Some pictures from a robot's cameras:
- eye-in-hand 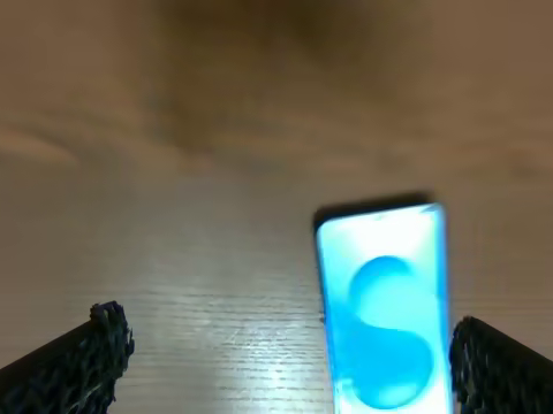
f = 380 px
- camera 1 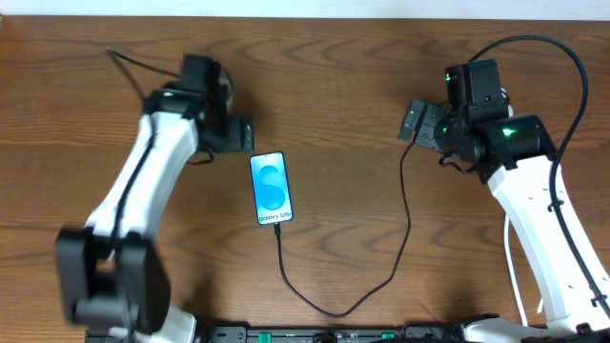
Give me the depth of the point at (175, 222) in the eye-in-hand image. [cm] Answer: 21.4
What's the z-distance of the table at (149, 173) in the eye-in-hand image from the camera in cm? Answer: 20.9
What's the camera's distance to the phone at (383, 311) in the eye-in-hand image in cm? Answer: 22.4
